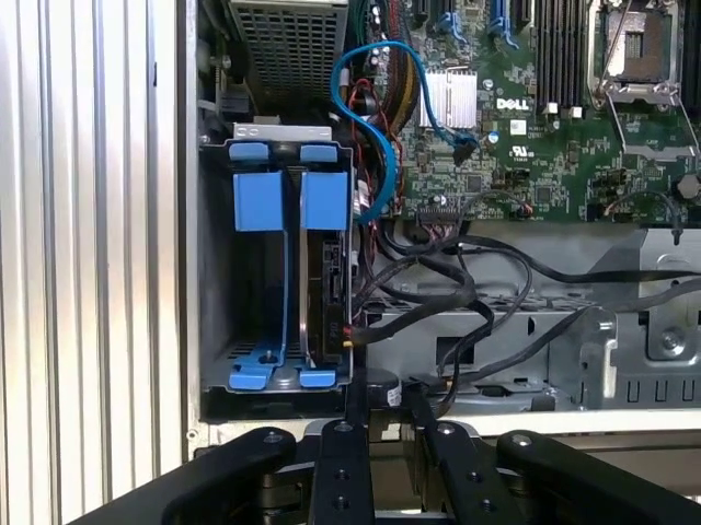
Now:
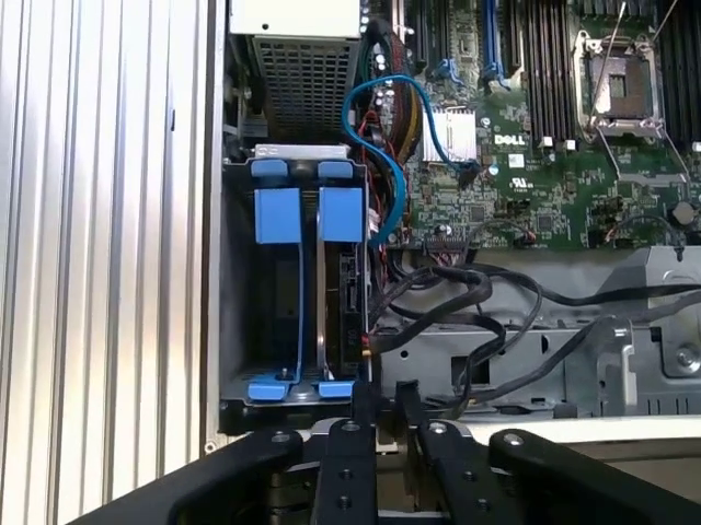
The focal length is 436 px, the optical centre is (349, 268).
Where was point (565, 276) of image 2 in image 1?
[560, 249]
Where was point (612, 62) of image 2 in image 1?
[631, 17]
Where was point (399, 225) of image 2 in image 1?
[392, 195]
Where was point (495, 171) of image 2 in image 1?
[495, 138]
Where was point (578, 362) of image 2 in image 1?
[563, 345]
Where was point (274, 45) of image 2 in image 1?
[253, 10]
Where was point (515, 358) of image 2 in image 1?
[500, 339]
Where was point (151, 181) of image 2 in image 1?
[134, 142]
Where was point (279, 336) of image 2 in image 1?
[268, 305]
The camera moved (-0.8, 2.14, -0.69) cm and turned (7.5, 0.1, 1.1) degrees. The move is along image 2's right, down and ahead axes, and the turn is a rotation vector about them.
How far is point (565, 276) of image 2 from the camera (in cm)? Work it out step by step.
In image 1: (560, 249)
Lens distortion: small
Without the rotation = (560, 249) rotated by (-7.5, -0.1, -1.1) degrees = (560, 302)
Shift in y = 302 − 276 = 26 px
Pixels from centre = 302 − 268 = 34 px
Depth = (focal length × move down − pixels from centre × move ahead) / shift = (436 × 2.14 − 34 × (-0.69)) / 26 = (933.04 − (-23.46)) / 26 = 956.5 / 26 = 36.8 cm
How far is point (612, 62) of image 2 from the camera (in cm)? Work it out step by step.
In image 1: (631, 17)
Lens distortion: small
Without the rotation = (631, 17) rotated by (-7.5, -0.1, -1.1) degrees = (608, 83)
Shift in y = 83 − 62 = 21 px
Pixels from centre = 83 − 268 = -185 px
Depth = (focal length × move down − pixels from centre × move ahead) / shift = (436 × 2.14 − (-185) × (-0.69)) / 21 = (933.04 − 127.65) / 21 = 805.39 / 21 = 38.4 cm
